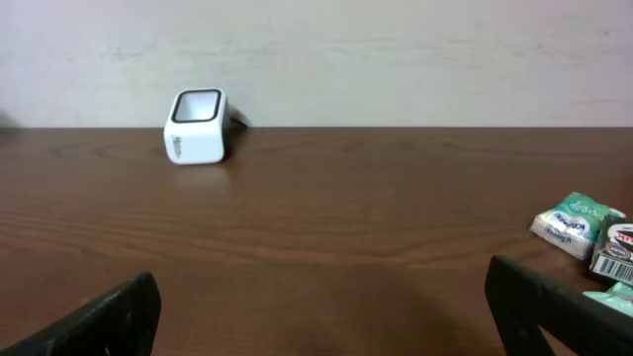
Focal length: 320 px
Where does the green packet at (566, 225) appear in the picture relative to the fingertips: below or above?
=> above
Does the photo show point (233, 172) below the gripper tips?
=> no
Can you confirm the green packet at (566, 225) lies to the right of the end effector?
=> yes
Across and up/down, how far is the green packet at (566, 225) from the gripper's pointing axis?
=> right: 25.1 centimeters, then down: 10.5 centimeters
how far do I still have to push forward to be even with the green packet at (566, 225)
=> about 19.8 centimeters
